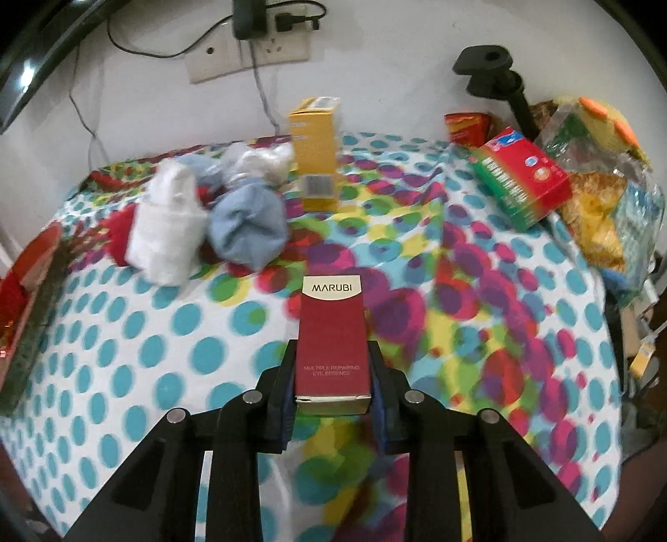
Query: Between the spot at (390, 221) and the spot at (189, 325), which is at greater depth?
A: the spot at (189, 325)
B: the spot at (390, 221)
Result: B: the spot at (390, 221)
Query: which of the spot at (136, 378) and the spot at (496, 129) does the camera see from farther away
A: the spot at (136, 378)
B: the spot at (496, 129)
Result: B: the spot at (496, 129)
Query: How far into the scene is the spot at (455, 114), counting from the camera?
A: 276 mm
B: 165 mm
C: 461 mm
Result: A: 276 mm
Query: How far does the camera sit from the spot at (485, 102)?
A: 394 mm
B: 250 mm
Result: B: 250 mm
